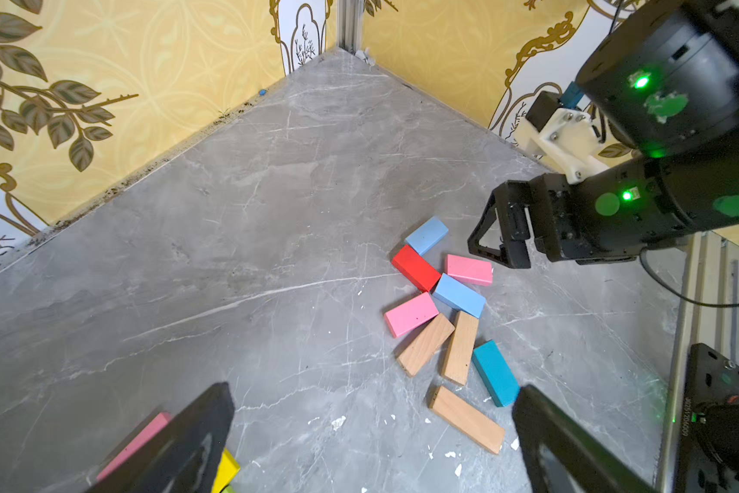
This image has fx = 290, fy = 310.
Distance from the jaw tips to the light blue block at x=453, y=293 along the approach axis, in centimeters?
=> 23.0 centimeters
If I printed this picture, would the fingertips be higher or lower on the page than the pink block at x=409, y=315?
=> lower
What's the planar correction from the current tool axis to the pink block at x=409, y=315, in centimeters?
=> right by 5.1 centimeters; down by 14.7 centimeters
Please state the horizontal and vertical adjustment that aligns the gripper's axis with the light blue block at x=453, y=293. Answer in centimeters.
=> right by 10.7 centimeters; down by 13.7 centimeters
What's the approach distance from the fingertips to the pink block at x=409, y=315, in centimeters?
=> 20.4 centimeters
